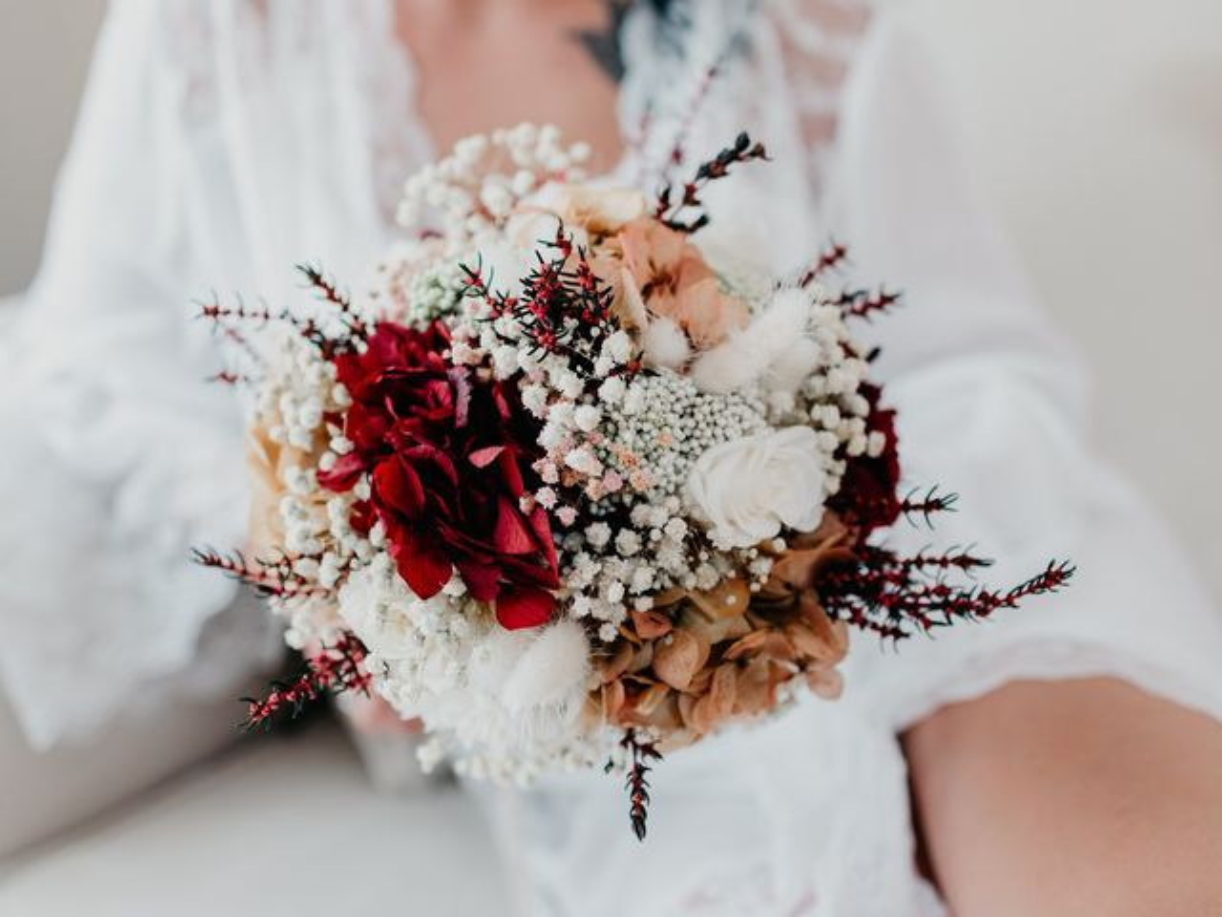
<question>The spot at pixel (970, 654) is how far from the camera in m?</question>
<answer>I'd say 0.775 metres.</answer>
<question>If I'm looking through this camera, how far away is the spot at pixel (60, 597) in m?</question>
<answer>0.817 metres from the camera.</answer>
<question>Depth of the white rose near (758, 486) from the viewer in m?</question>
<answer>It's about 0.535 metres away.</answer>
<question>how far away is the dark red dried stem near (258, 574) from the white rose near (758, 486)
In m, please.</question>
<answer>approx 0.170 metres</answer>
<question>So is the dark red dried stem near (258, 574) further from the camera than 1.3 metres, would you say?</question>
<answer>No</answer>
